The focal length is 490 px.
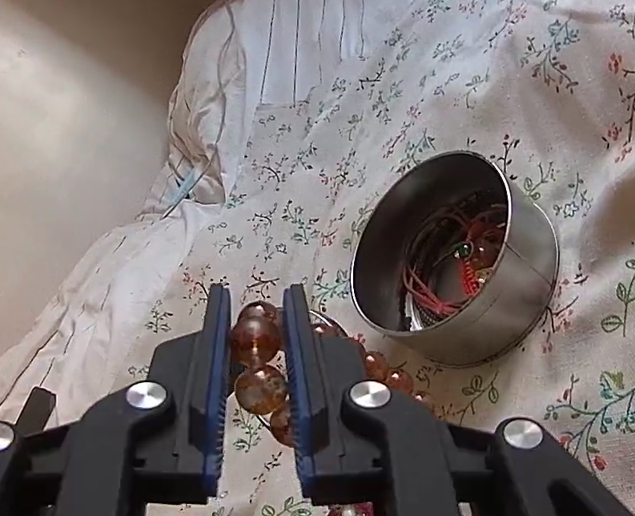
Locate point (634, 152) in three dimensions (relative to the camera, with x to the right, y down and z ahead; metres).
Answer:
(0.139, -0.039, 0.178)

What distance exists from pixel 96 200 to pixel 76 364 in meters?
0.46

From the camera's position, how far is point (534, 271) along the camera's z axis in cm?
20.8

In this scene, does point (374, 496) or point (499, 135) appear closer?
point (374, 496)

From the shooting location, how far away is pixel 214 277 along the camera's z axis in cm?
54.1

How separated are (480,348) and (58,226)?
0.84 meters

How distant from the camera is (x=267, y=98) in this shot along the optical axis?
713 mm

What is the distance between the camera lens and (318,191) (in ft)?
1.61

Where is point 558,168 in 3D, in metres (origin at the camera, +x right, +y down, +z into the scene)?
(0.128, -0.042, 0.236)

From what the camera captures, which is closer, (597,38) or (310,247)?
(597,38)

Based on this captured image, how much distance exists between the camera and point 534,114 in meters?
0.26

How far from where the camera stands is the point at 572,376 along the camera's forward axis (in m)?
0.18

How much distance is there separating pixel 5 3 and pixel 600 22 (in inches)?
46.65

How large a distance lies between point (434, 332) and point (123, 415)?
0.16m

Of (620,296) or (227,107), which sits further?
(227,107)

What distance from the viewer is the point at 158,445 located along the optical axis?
0.239ft

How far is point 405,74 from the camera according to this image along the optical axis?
1.399 ft

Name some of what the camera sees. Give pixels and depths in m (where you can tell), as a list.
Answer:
- round metal tin (460, 262): 0.247 m
- amber bead bracelet (260, 382)
